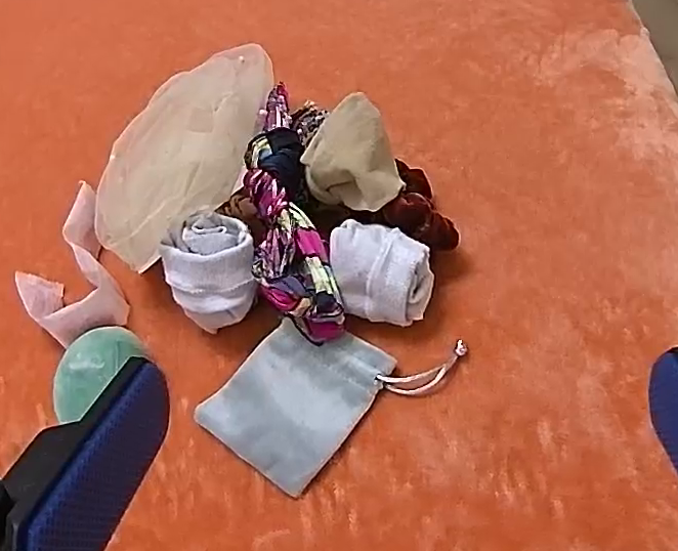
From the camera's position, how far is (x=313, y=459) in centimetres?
32.0

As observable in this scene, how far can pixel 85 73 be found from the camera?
0.555 meters

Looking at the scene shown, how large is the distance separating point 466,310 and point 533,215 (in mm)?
79

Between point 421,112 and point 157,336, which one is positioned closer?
point 157,336

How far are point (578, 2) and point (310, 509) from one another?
462mm

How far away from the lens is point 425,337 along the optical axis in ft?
1.159

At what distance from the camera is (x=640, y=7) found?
1178mm

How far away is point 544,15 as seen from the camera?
19.10 inches

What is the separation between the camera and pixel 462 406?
32.6 centimetres

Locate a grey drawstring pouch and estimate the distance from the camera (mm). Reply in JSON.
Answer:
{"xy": [296, 406], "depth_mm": 335}

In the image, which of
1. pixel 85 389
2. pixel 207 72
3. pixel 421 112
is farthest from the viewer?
pixel 421 112

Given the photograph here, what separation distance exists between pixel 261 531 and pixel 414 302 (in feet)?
0.484

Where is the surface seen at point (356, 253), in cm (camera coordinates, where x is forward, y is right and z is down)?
(33.3, 0.9, -1.2)

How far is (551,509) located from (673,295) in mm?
146

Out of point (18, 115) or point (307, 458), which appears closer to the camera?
point (307, 458)

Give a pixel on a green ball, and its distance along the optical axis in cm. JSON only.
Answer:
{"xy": [93, 359], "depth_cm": 33.9}

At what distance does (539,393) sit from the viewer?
0.321 meters

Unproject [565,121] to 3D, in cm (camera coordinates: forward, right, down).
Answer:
(42.0, 16.2, -10.8)

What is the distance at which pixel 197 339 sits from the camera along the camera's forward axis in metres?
0.378
